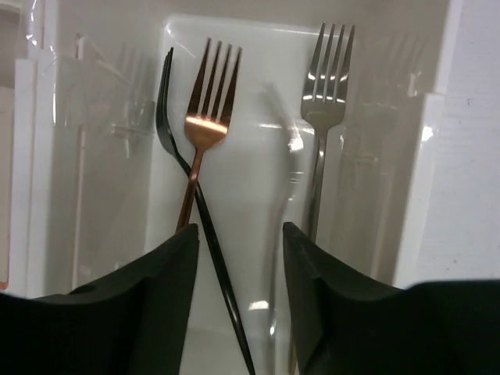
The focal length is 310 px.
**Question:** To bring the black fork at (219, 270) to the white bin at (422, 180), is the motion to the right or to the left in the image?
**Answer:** Right

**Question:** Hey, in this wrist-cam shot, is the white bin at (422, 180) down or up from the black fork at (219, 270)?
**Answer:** Up

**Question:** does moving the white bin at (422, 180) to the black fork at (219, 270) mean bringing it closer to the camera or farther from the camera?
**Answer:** Farther

